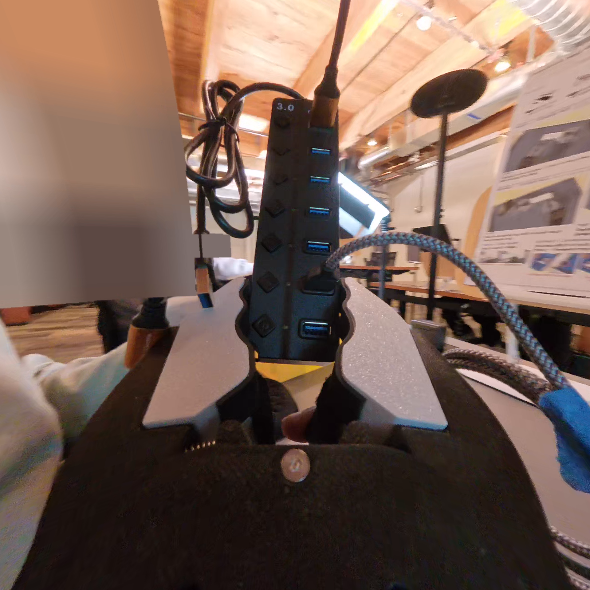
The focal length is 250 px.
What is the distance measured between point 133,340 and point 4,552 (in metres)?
0.153

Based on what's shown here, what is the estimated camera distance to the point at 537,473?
249 millimetres

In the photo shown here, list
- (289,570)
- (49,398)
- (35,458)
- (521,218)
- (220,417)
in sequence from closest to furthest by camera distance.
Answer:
(289,570), (220,417), (35,458), (49,398), (521,218)

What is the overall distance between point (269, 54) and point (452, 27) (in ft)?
6.633

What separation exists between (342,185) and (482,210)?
0.483 m

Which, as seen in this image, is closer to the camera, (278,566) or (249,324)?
(278,566)

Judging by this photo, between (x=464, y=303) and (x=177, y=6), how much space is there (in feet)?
12.533

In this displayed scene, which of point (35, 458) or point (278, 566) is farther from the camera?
point (35, 458)

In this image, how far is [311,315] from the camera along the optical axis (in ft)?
0.400

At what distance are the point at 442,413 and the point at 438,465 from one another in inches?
0.55

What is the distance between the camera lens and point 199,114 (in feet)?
13.201

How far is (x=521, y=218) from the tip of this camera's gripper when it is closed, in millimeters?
518

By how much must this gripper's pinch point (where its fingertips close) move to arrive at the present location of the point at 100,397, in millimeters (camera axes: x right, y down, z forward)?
(-207, 117, 118)

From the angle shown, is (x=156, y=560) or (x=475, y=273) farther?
(x=475, y=273)

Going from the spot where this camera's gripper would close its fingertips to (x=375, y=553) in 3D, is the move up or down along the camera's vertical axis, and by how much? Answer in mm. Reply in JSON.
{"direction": "down", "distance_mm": 49}

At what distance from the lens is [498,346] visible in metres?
2.211

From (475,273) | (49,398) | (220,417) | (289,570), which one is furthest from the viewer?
(49,398)

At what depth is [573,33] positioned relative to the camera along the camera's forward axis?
1864 millimetres

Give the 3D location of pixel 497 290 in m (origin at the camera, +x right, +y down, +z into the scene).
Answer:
(0.081, -0.002, 0.099)

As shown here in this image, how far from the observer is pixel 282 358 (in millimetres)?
118

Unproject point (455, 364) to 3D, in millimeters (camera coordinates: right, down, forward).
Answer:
(75, 33, 116)

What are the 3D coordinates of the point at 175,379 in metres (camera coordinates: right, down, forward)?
(-0.034, 0.024, 0.072)

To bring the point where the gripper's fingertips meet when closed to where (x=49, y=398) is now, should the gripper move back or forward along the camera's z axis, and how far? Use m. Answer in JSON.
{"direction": "forward", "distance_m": 0.111}

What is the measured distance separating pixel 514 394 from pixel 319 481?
499 millimetres

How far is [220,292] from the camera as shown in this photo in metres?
0.112

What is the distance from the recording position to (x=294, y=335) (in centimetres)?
12.0

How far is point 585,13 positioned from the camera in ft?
5.742
